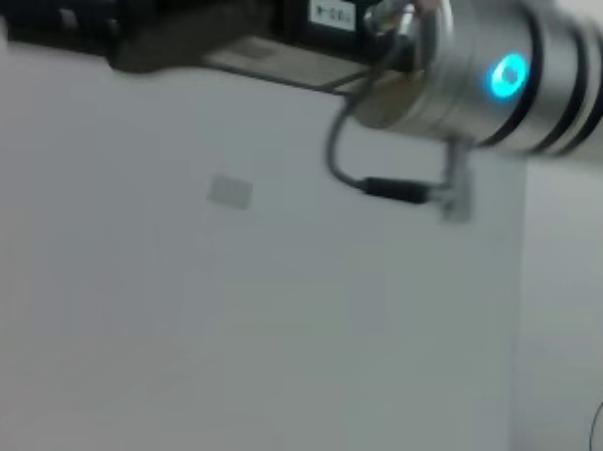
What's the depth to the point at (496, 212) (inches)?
Close to 32.7 inches.

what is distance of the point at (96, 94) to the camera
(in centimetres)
86.2 centimetres from the camera.

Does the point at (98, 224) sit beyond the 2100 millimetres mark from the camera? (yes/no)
no

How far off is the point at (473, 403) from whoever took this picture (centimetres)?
Looks like 83.4 centimetres.

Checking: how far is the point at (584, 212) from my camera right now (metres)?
Close to 2.388 metres.

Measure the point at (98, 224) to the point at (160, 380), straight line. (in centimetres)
I get 12.4 centimetres.

